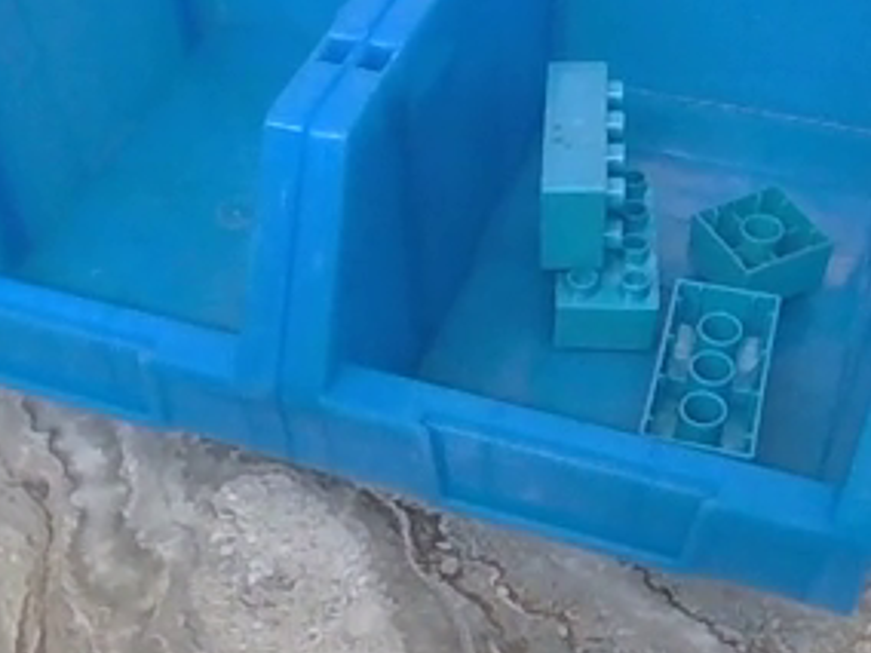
If someone accidentally deleted half the image and the part of the bright blue plastic bin at pixel x=179, y=121 vanished, which half went, right or left?
left
Hooking the small light blue lego at pixel x=755, y=243 and towing it rightward across the picture would take it which way, toward the centre or away from the centre?
away from the centre
